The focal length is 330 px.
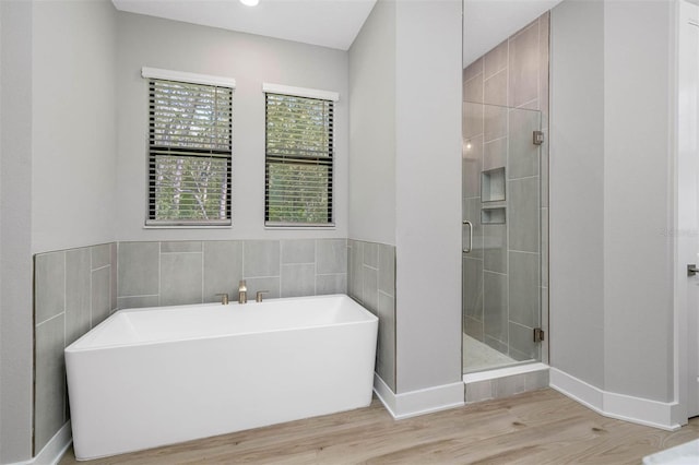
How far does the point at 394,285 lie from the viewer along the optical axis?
206 cm

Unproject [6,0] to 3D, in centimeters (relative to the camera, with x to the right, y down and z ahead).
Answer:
(-149, -101, 143)

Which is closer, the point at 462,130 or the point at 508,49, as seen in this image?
the point at 462,130

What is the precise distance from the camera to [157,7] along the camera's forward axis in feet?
7.80

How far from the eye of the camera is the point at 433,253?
6.98ft

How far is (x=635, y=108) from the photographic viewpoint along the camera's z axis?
1934 millimetres

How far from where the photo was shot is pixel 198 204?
260cm

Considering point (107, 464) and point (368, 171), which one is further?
point (368, 171)

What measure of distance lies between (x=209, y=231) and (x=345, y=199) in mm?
1168

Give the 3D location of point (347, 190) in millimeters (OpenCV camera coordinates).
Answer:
(-15, -377, 2949)

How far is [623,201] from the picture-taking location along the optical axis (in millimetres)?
1982

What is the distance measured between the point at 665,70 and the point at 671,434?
2031 mm

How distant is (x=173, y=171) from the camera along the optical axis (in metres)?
2.54

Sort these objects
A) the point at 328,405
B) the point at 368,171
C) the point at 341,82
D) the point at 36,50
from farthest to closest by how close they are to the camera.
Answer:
the point at 341,82 → the point at 368,171 → the point at 328,405 → the point at 36,50

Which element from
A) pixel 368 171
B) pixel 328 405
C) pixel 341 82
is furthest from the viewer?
pixel 341 82

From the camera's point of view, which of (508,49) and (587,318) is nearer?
(587,318)

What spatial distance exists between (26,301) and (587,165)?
3.16 metres

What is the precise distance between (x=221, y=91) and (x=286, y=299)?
1753 mm

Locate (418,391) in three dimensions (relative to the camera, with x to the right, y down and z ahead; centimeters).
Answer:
(44, 100, 208)

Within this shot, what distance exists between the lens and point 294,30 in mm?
2645

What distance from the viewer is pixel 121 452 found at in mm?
1688

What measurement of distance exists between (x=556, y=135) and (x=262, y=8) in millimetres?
2313

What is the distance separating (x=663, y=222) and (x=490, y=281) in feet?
3.41
